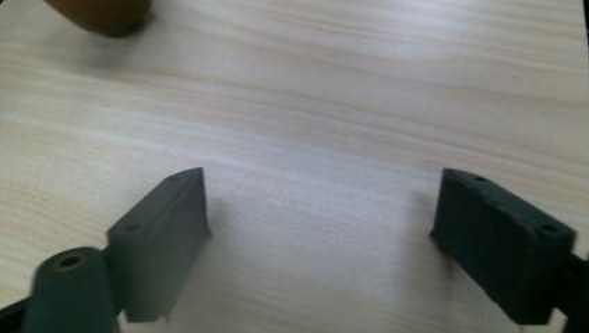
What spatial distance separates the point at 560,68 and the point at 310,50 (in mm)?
109

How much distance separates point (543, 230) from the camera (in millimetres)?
59

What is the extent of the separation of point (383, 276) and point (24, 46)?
0.179m

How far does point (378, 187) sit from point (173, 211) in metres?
0.072

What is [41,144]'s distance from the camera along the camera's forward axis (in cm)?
11.8

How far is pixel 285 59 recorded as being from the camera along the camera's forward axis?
5.22 inches

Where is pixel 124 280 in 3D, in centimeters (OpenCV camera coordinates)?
(-3.4, 2.3, 6.1)

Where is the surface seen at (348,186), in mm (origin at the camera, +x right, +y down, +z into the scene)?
(20, 7, 111)

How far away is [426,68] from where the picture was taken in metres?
0.131

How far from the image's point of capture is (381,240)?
0.104 m

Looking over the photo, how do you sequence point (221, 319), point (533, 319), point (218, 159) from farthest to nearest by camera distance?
point (218, 159) → point (221, 319) → point (533, 319)

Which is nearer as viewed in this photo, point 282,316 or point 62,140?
point 282,316

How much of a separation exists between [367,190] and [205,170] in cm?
6.0

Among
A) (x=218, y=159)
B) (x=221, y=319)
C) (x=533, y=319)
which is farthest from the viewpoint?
(x=218, y=159)

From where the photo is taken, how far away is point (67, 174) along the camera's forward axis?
11.3 centimetres

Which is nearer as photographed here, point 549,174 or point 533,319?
point 533,319

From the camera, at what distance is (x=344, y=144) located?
4.63 inches

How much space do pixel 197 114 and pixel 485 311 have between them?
11.8 centimetres

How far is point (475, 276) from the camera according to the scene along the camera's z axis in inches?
2.98

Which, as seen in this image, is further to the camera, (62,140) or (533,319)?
(62,140)

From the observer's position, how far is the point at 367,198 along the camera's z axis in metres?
0.110

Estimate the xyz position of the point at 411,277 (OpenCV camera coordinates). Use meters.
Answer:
(0.038, 0.037, 0.100)

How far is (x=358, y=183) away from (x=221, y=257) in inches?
2.15
